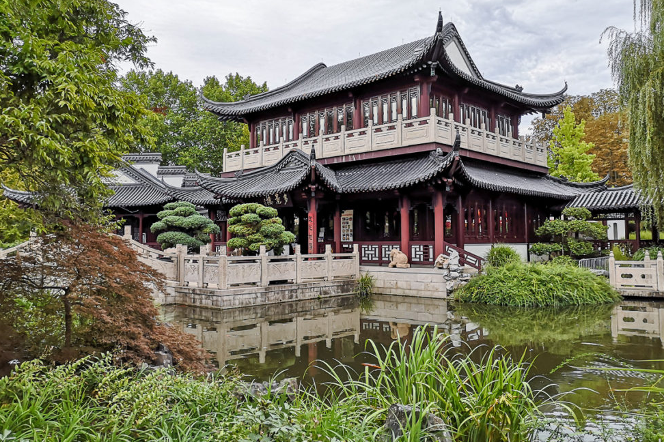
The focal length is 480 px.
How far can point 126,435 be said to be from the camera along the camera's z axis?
112 inches

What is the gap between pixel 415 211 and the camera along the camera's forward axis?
15687mm

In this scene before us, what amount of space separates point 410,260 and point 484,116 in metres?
7.36

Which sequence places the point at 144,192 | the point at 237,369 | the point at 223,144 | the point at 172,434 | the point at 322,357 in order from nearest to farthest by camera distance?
1. the point at 172,434
2. the point at 237,369
3. the point at 322,357
4. the point at 144,192
5. the point at 223,144

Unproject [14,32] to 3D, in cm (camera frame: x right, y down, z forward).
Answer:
(-228, -136, 343)

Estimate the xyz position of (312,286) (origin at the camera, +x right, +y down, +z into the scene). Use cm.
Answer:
(-51, 171, 1236)

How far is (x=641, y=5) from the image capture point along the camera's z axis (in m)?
11.5

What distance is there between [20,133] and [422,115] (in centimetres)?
1308

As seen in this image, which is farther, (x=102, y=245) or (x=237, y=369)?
(x=237, y=369)

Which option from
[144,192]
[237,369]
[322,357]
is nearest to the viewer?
[237,369]

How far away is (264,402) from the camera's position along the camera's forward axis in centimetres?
317

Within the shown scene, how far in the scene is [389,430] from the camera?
2.90 m

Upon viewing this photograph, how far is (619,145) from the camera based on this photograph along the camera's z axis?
30181mm

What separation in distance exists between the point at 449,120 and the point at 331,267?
6075mm

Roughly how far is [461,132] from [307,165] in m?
5.04

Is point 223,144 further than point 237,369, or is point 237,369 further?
point 223,144

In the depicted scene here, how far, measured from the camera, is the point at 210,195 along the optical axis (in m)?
20.2

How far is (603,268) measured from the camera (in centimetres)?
1455

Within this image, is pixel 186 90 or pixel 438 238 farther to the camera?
pixel 186 90

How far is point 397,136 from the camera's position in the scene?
1487 centimetres

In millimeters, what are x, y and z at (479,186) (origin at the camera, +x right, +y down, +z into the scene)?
(4282, -999, 13781)

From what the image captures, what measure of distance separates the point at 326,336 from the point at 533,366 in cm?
337

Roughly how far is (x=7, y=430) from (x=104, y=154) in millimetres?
2290
